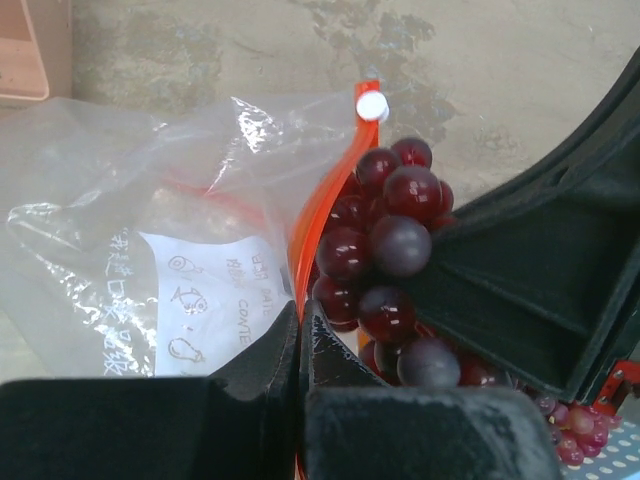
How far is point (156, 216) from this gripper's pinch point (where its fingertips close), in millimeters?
193

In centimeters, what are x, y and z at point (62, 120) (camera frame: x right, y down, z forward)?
(-18.8, -8.8, 27.6)

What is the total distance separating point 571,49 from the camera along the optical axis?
43.9 cm

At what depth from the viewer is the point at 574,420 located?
29.8 centimetres

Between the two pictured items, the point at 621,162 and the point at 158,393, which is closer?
the point at 158,393

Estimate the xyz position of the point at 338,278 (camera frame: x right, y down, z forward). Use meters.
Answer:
(0.005, 0.013, 0.142)

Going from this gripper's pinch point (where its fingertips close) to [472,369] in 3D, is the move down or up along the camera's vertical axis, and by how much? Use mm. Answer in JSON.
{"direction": "down", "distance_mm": 19}

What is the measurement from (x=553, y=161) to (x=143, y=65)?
0.300 m

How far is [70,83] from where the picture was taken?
11.02 inches

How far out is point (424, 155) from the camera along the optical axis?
0.162 m

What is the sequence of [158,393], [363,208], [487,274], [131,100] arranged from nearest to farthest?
[158,393] → [487,274] → [363,208] → [131,100]

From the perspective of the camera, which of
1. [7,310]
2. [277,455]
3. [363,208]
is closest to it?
[277,455]

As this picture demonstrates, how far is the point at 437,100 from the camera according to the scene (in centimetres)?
37.7

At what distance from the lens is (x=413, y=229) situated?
0.128 meters

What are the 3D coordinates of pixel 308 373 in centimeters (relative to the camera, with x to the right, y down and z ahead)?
(-0.3, 2.6, 7.9)

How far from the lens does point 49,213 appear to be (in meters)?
0.269

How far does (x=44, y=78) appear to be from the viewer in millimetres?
235

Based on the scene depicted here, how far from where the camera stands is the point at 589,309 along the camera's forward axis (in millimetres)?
110

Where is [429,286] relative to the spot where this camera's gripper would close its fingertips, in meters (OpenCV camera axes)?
(0.046, -0.009, -0.008)

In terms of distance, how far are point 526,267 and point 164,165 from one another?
0.266 meters

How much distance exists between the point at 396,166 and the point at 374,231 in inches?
1.44

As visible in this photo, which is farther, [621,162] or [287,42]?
[287,42]

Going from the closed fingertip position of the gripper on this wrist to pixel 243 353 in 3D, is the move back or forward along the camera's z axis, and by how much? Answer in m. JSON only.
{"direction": "back", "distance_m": 0.057}

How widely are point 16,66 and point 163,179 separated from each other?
123 mm

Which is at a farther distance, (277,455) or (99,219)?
(99,219)

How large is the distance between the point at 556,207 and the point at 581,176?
1.2cm

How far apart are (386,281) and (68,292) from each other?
0.768 ft
